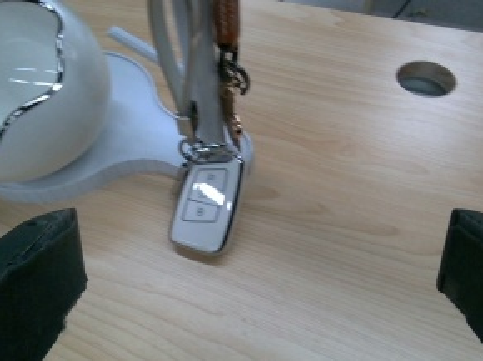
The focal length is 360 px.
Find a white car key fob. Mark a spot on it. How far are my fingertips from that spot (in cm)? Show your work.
Where the fingertips would meet: pixel (259, 220), depth ~ 11.2 cm
White car key fob: pixel (212, 185), depth ~ 23.0 cm
Forward = object depth - fingertip depth = 23.0 - 11.2 = 11.8 cm
Right of the fingertips ~ -2.0 cm
Down from the fingertips ~ -1.5 cm
Straight-line distance = sqrt(forward**2 + right**2 + down**2) = sqrt(11.8**2 + (-2.0)**2 + (-1.5)**2) = 12.1 cm
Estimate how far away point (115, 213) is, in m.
0.264
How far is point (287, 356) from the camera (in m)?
0.203
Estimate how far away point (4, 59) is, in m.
0.273
